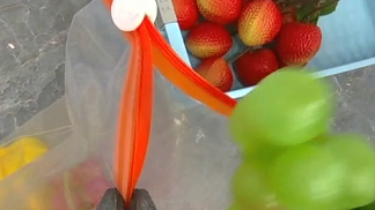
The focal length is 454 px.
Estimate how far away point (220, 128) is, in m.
0.424
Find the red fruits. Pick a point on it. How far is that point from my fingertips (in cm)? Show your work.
Where the fingertips would meet: pixel (127, 198), depth ≈ 14.9 cm
Red fruits: pixel (237, 9), depth ≈ 38.2 cm
Ahead = object depth − fingertip depth = 38.2 − 14.9 = 23.3 cm
Right of the fingertips ≈ 9.0 cm
Down from the fingertips ≈ -13.0 cm
Total distance = √(ahead² + right² + down²) = √(23.3² + 9.0² + (-13.0)²) = 28.2 cm
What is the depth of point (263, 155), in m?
0.114
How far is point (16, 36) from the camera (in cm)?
38.2
